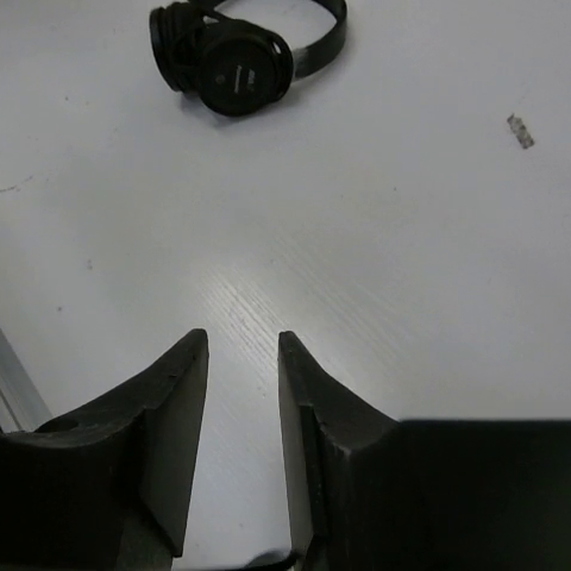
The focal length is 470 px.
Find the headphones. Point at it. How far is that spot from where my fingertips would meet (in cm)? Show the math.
Where the fingertips would meet: at (240, 342), depth ≈ 14.9 cm
Headphones: at (239, 66), depth ≈ 35.2 cm
Forward = object depth − fingertip depth = 35.2 − 14.9 = 20.3 cm
Right of the fingertips ≈ -0.9 cm
Down from the fingertips ≈ -18.3 cm
Straight-line distance = √(forward² + right² + down²) = √(20.3² + (-0.9)² + (-18.3)²) = 27.3 cm
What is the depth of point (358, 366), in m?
0.293
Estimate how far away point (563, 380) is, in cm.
26.7
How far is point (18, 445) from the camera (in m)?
0.040
